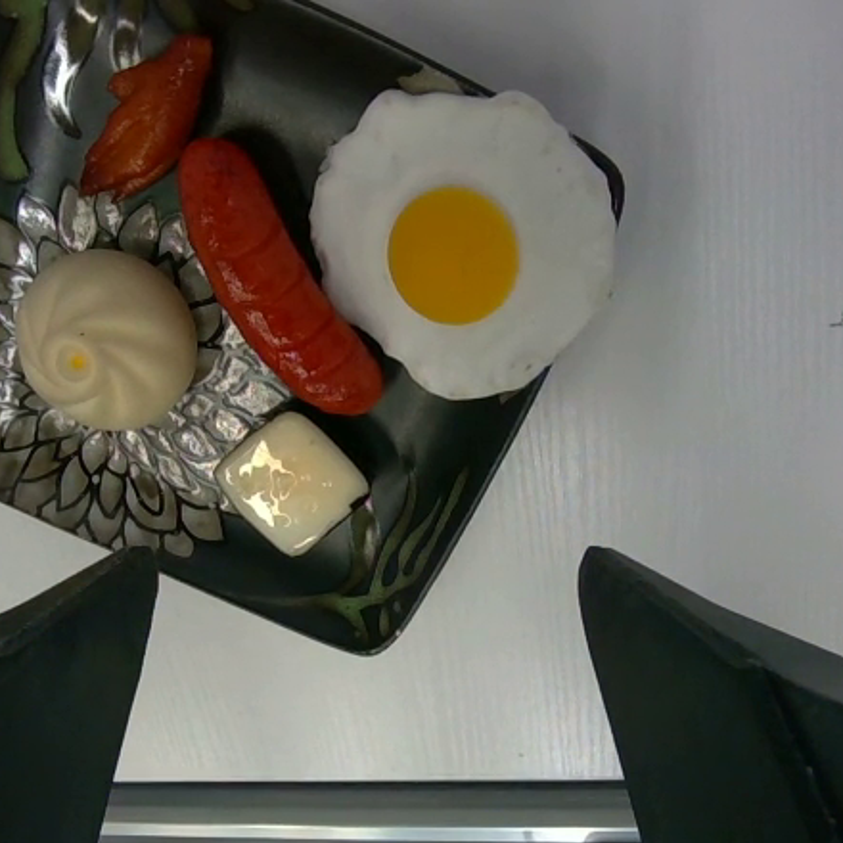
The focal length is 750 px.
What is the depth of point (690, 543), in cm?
26.9
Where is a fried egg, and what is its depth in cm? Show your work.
Position in the image: (462, 215)
Opposite edges: (353, 132), (579, 331)
Size in pixels = sqrt((579 - 353)^2 + (331 - 132)^2) = 301 px
True size: about 8.7 cm
Distance = focal length * true size / size in pixels = 750 * 8.7 / 301 = 21.7 cm
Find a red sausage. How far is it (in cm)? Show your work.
Position in the image: (265, 288)
Opposite edges: (184, 149), (350, 414)
Size in pixels = sqrt((350 - 184)^2 + (414 - 149)^2) = 313 px
True size: about 9.1 cm
Distance = focal length * true size / size in pixels = 750 * 9.1 / 313 = 21.8 cm
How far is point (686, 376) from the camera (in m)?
0.246
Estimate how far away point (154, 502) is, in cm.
28.4
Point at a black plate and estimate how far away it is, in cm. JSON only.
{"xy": [299, 71], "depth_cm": 21.2}
